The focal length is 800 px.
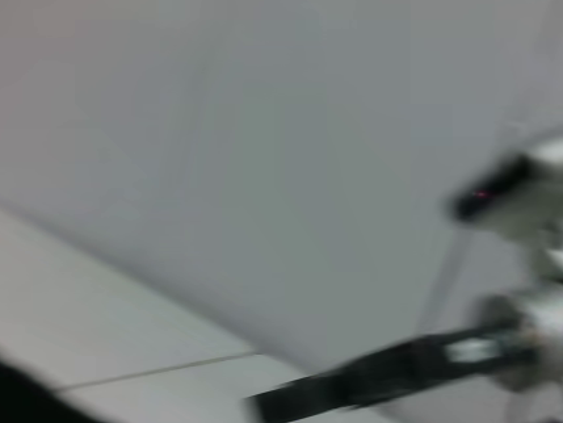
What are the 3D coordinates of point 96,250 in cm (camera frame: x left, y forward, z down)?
(24.8, 105.8, 5.2)

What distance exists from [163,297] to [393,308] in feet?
0.937

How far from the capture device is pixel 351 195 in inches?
36.99

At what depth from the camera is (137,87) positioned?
103.9cm

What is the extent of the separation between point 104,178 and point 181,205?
121 millimetres

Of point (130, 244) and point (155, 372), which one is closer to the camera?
point (155, 372)

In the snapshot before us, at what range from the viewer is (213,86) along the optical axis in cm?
100.3

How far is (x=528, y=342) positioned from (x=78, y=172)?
2.375 feet

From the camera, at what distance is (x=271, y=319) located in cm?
97.3

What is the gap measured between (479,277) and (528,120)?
0.174 meters

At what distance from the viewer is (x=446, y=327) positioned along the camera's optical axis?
89.7 cm

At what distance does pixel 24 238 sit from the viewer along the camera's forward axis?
3.224ft

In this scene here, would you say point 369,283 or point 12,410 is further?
point 369,283

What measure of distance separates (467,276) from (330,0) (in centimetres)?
35.4

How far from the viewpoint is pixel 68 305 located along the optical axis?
2.650 ft

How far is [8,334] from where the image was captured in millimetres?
666

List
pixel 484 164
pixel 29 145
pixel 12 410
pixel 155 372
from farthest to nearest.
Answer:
pixel 29 145 > pixel 484 164 > pixel 155 372 > pixel 12 410

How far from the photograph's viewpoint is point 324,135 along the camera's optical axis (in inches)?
37.47

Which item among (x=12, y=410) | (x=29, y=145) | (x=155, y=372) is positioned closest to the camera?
(x=12, y=410)

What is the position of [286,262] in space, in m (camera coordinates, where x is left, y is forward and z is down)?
(-0.006, 0.966, 0.061)

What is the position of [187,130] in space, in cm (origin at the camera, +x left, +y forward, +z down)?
(12.0, 101.5, -10.3)

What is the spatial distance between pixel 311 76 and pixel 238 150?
126mm

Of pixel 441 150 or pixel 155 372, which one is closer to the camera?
pixel 155 372
